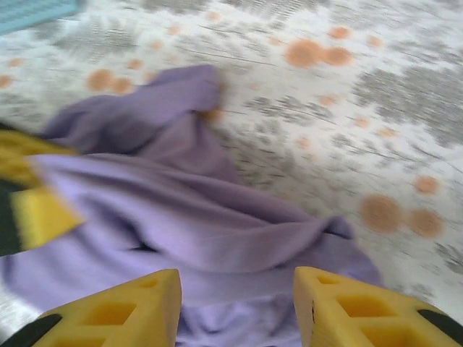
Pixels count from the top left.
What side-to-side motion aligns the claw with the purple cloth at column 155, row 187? 4.3cm to the left
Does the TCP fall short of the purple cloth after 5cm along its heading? Yes
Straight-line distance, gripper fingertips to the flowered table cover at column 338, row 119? 27.6cm
